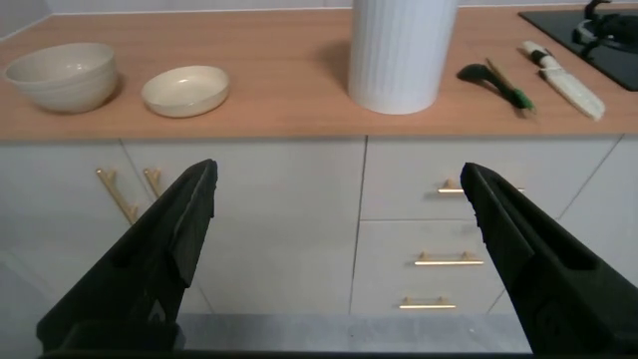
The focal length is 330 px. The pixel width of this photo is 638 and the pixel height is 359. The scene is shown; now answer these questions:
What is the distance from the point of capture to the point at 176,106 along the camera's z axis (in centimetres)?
40.9

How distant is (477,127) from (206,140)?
35.8cm

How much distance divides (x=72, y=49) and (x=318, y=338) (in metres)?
0.821

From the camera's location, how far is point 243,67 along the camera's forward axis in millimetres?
529

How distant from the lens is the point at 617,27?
1.935 feet

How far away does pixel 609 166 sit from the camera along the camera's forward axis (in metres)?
0.481

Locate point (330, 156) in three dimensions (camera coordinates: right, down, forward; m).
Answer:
(0.017, -0.032, 0.465)

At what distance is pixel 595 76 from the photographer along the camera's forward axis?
1.664 ft

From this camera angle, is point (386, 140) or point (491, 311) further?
point (491, 311)

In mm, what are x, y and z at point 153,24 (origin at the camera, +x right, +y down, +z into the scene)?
(-358, -334, 702)

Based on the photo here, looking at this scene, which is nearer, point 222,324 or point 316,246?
point 316,246

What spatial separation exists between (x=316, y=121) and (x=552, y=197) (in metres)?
0.415

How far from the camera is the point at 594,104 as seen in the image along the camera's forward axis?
0.438 metres

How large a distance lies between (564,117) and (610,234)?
32.6 cm

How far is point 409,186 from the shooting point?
1.671ft

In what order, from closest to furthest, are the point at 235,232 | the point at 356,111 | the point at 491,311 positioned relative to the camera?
the point at 356,111 → the point at 235,232 → the point at 491,311

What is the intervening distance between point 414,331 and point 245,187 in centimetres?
66.7

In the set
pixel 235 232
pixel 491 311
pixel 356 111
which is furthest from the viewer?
pixel 491 311

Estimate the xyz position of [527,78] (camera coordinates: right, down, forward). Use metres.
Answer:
(0.327, -0.157, 0.507)

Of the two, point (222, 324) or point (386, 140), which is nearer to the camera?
point (386, 140)

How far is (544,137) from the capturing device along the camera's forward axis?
1.451 ft

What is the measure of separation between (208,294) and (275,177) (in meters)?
0.440

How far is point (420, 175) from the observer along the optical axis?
490 mm
